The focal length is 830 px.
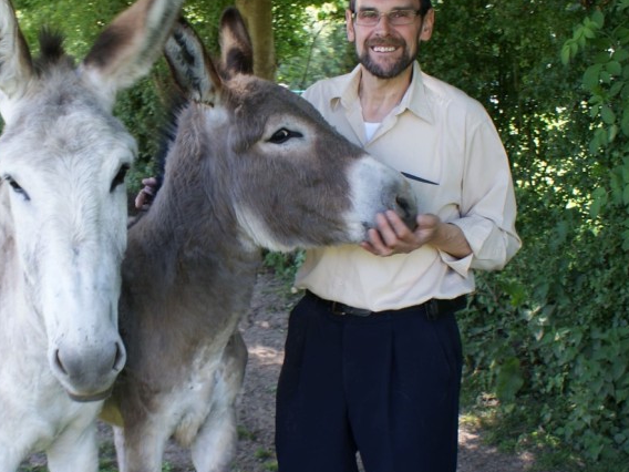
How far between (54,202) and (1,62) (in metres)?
0.58

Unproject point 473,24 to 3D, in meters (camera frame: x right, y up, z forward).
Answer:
(1.09, 1.47, 6.07)

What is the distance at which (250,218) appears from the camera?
284 centimetres

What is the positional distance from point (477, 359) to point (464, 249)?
3.58 metres

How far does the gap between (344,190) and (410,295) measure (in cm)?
58

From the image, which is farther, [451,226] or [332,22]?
[332,22]

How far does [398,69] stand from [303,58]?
279 inches

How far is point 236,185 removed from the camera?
2.85 m

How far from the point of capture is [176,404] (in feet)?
9.90

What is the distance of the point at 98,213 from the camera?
7.43ft

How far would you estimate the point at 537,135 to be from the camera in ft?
19.0

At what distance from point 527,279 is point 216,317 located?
125 inches

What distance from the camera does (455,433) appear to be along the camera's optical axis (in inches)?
124

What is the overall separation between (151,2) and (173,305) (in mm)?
1064

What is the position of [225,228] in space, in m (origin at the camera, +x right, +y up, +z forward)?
(-0.32, 0.03, 2.94)

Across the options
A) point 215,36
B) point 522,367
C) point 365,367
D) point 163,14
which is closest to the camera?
point 163,14

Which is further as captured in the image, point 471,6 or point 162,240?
point 471,6

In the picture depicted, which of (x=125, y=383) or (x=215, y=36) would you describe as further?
(x=215, y=36)

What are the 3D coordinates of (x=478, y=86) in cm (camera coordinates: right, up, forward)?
(113, 104, 608)

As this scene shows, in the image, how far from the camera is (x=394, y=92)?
3.10 meters

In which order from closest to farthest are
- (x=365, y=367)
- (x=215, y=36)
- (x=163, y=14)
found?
(x=163, y=14) → (x=365, y=367) → (x=215, y=36)

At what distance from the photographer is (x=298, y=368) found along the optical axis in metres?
3.35

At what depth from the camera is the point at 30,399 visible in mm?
2710
